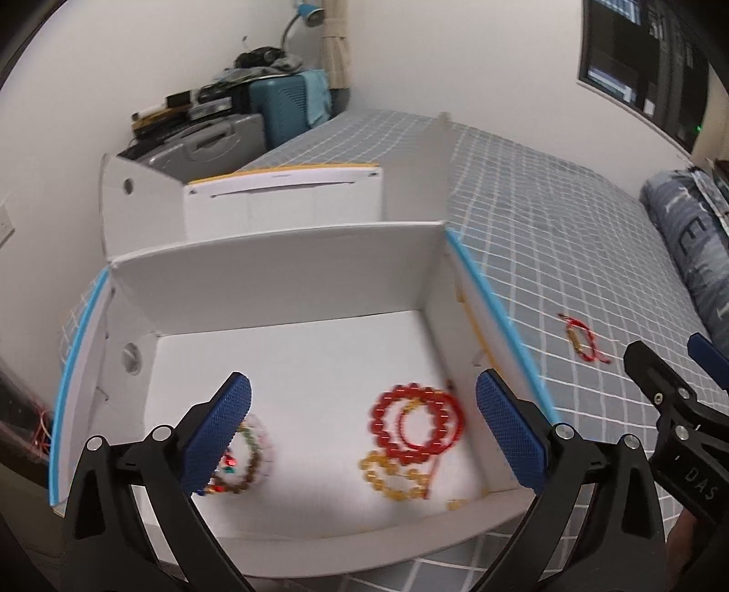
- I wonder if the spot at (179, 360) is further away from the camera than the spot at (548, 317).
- Nope.
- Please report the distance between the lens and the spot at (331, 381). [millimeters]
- 262 millimetres.
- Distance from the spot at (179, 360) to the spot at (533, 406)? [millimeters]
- 320 millimetres.
